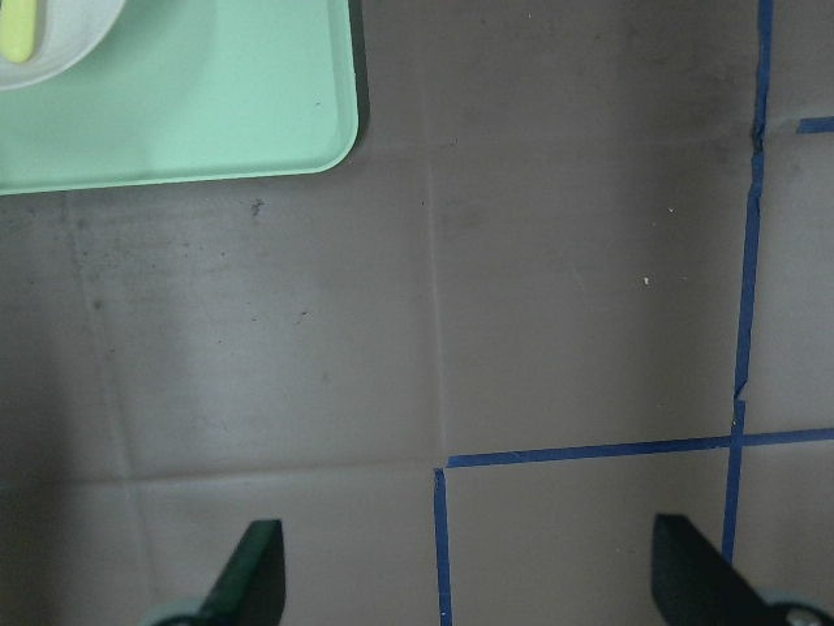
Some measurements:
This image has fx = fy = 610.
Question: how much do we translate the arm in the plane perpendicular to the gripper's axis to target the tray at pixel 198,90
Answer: left by 16.0 centimetres and up by 18.0 centimetres

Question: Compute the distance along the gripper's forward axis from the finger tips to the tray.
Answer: roughly 25.5 centimetres

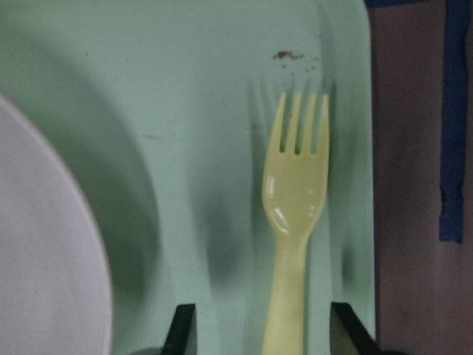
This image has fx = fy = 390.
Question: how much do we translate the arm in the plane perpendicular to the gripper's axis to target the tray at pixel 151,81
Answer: left by 4.3 centimetres and up by 9.8 centimetres

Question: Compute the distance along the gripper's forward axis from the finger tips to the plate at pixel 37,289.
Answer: roughly 0.5 centimetres

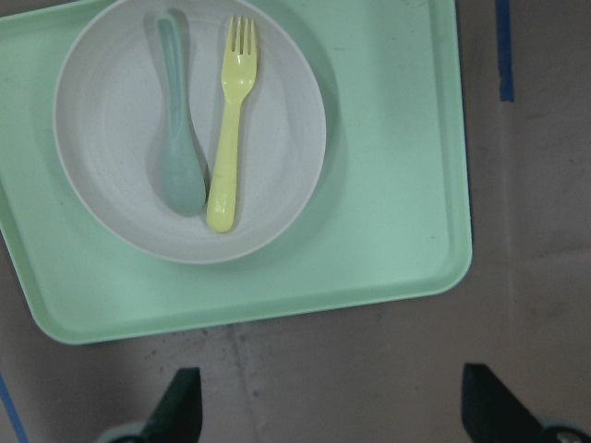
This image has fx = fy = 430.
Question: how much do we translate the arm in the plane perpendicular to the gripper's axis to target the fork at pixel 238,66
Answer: left by 5.6 centimetres and up by 15.4 centimetres

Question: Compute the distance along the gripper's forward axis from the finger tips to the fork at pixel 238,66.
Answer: roughly 16.3 centimetres

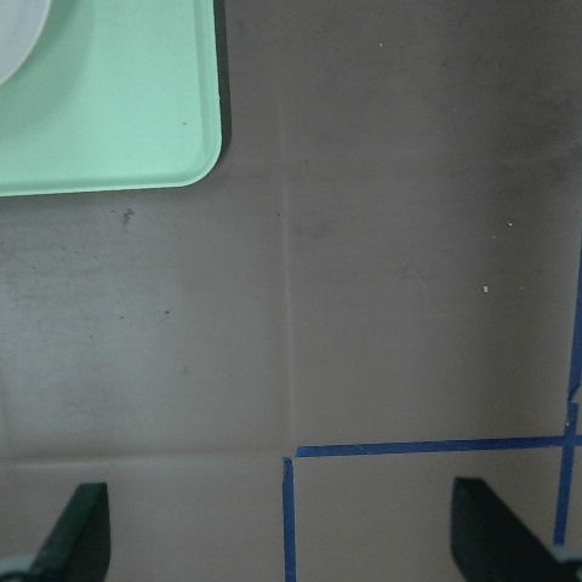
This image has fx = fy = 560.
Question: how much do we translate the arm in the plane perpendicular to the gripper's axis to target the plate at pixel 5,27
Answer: left by 17.6 centimetres and up by 21.9 centimetres

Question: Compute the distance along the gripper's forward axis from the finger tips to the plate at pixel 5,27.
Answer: roughly 25.8 centimetres

